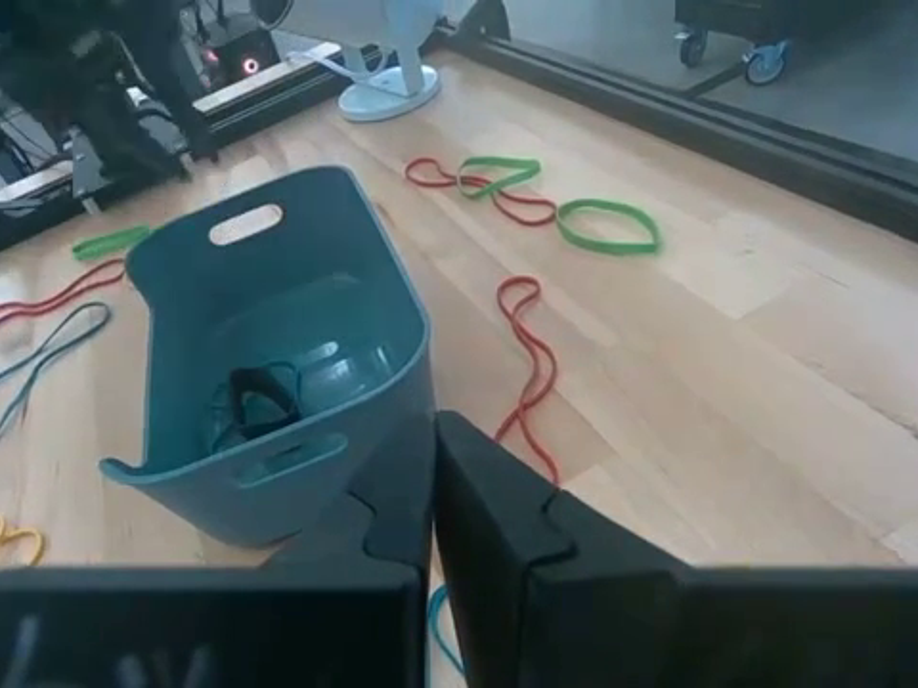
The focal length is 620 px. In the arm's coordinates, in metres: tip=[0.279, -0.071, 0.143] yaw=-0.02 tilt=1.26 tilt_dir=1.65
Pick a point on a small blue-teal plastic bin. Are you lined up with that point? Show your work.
Small blue-teal plastic bin: at (295, 297)
Spot straight below the gripper: below the image
Gap right in the image ≈ -0.106 m
Gap up in the image ≈ 0.266 m
Image right, in the arm's axes = (cos(yaw), sin(yaw)) = (cos(-0.02), sin(-0.02)) = (1.000, -0.020)
Image up, in the arm's axes = (-sin(yaw), cos(yaw)) = (0.020, 1.000)
Move = gap right * image right + gap up * image up = -0.106 * (1.000, -0.020) + 0.266 * (0.020, 1.000) = (-0.101, 0.268) m
New position = tip + move = (0.279, -0.071) + (-0.101, 0.268) = (0.178, 0.197) m
Length of the move = sqrt((-0.101)^2 + 0.268^2) = 0.286 m
Lined up (within 0.02 m)? 0.286 >= 0.02, so no
